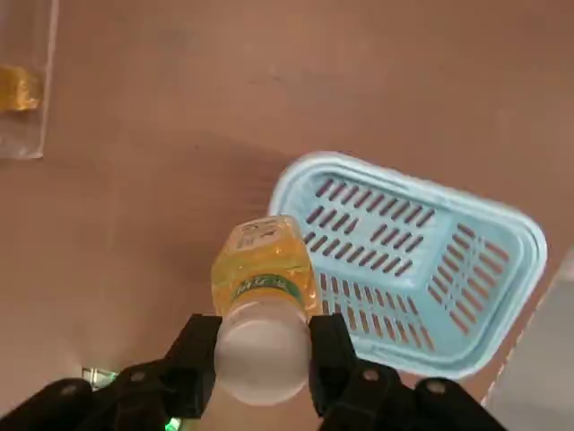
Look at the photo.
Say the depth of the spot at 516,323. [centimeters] 63.0 cm
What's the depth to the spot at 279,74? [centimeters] 50.8 cm
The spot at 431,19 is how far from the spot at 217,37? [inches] 12.0 in
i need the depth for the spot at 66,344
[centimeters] 65.5 cm
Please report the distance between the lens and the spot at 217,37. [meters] 0.494 m
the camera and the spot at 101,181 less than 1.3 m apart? yes
